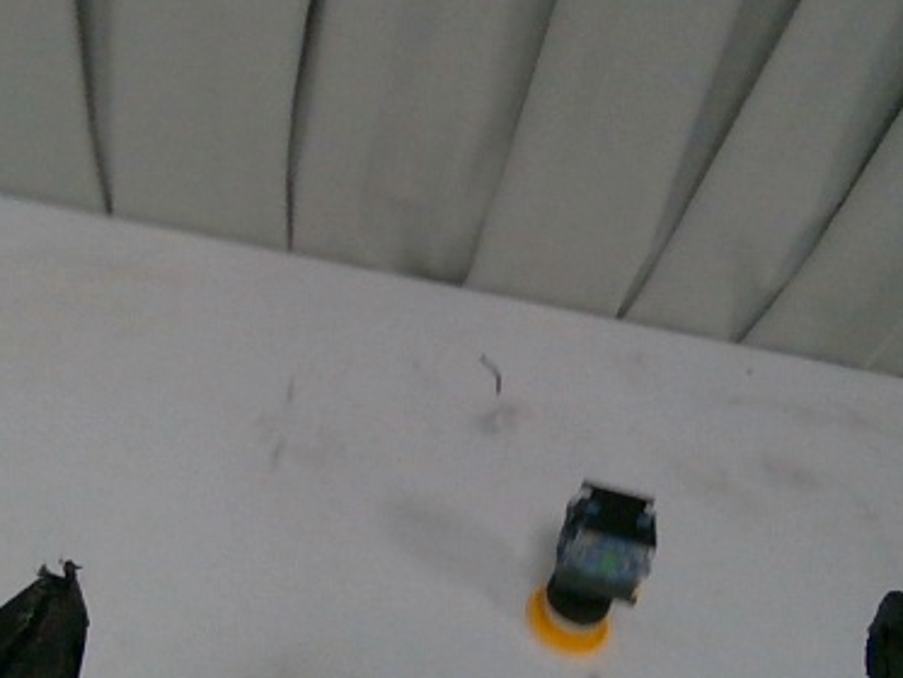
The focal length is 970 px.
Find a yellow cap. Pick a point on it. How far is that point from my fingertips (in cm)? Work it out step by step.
Where the fingertips would meet: pixel (461, 582), depth ≈ 10.2 cm
Yellow cap: pixel (550, 625), depth ≈ 44.1 cm
Forward = object depth - fingertip depth = 44.1 - 10.2 = 33.9 cm
Right of the fingertips ≈ 7.1 cm
Down from the fingertips ≈ 9.1 cm
Total distance = √(forward² + right² + down²) = √(33.9² + 7.1² + 9.1²) = 35.8 cm
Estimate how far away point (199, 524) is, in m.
0.467
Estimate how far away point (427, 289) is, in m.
0.654
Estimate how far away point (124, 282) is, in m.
0.601
